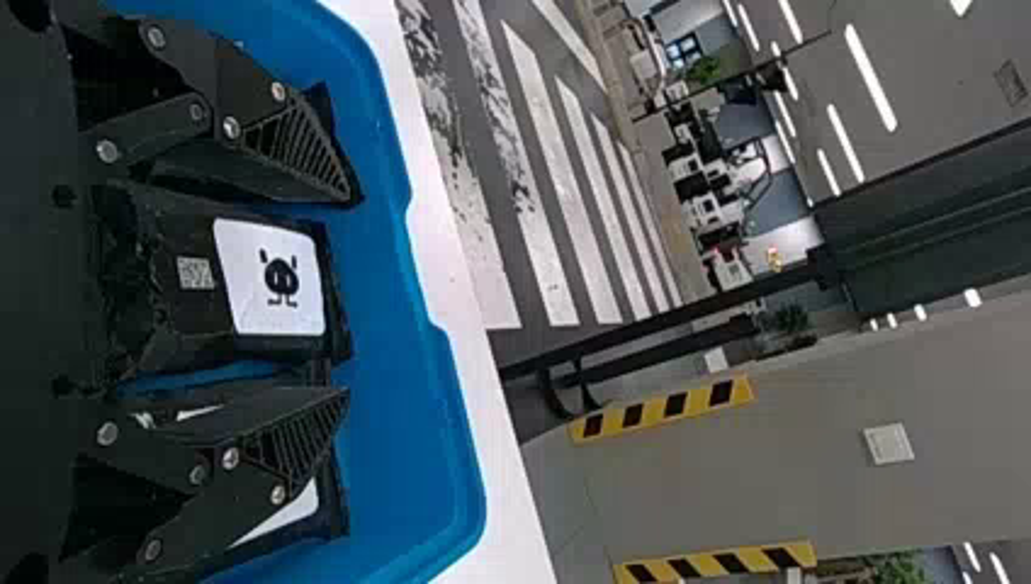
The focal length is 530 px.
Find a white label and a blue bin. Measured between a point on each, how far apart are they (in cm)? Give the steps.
White label: pixel (266, 254), depth ~ 25.8 cm
Blue bin: pixel (417, 502), depth ~ 28.5 cm
Offset in the image plane ~ 14.9 cm
Depth offset = 28.5 - 25.8 = 2.7 cm
Straight-line distance = sqrt(offset in the image plane**2 + depth offset**2) = sqrt(14.9**2 + 2.7**2) = 15.1 cm
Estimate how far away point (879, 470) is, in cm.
180.7
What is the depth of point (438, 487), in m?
0.283
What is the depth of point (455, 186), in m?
2.255
